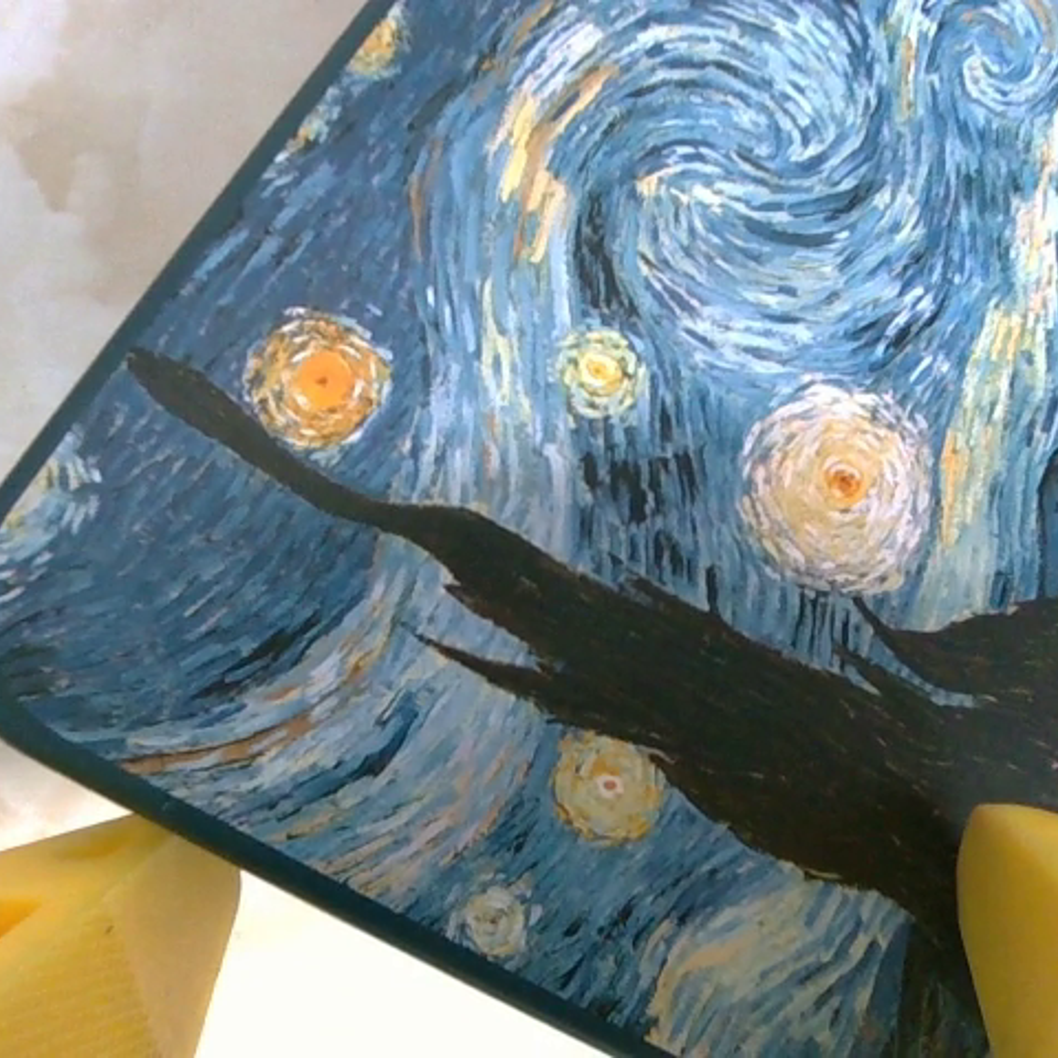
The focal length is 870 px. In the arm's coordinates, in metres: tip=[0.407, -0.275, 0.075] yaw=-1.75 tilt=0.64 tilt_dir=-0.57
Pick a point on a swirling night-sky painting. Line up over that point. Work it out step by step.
Swirling night-sky painting: pixel (706, 446)
Spot straight below the gripper: (594, 852)
Error right in the image ≈ 0.007 m
Error up in the image ≈ 0.042 m
Image right, in the arm's axes = (cos(yaw), sin(yaw)) = (cos(-1.75), sin(-1.75)) = (-0.178, -0.984)
Image up, in the arm's axes = (-sin(yaw), cos(yaw)) = (0.984, -0.178)
Move = error right × image right + error up × image up = 0.007 × (-0.178, -0.984) + 0.042 × (0.984, -0.178) = (0.040, -0.014) m
Goal = tip + move = (0.407, -0.275) + (0.040, -0.014) = (0.447, -0.289) m
Distance to move = √(0.040² + (-0.014)²) = 0.042 m
Lined up already (within 0.02 m)? 0.042 ≥ 0.02, so no
